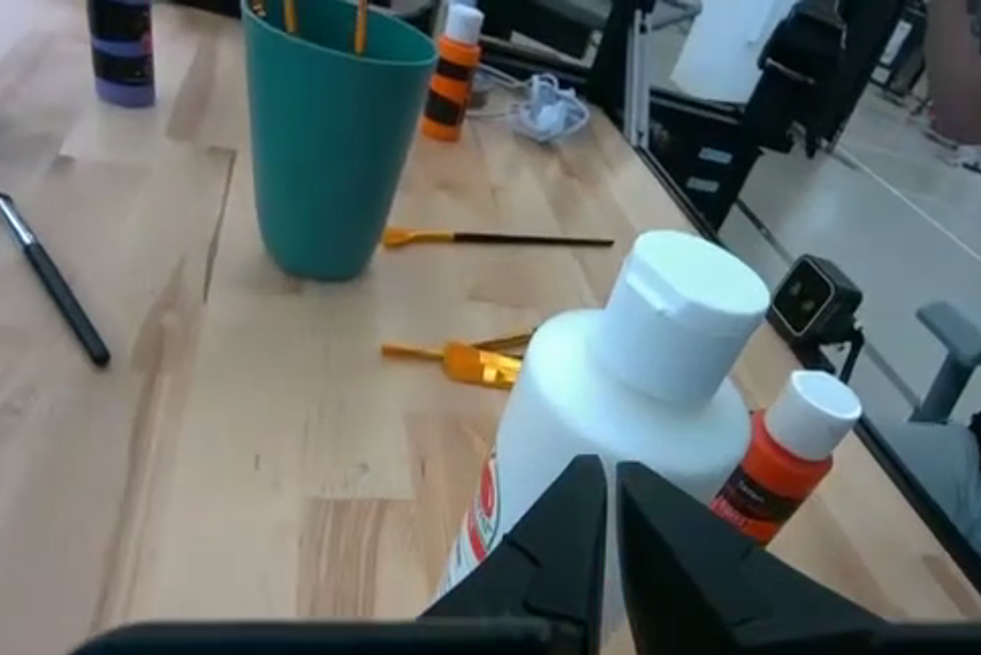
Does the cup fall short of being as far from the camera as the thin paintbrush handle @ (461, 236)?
Yes.

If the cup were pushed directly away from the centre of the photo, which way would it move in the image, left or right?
Left.

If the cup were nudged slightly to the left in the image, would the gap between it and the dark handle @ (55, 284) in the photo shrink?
Yes.

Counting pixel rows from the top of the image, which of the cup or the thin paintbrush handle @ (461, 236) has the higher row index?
The thin paintbrush handle.

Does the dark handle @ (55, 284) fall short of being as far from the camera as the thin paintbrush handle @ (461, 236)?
Yes.

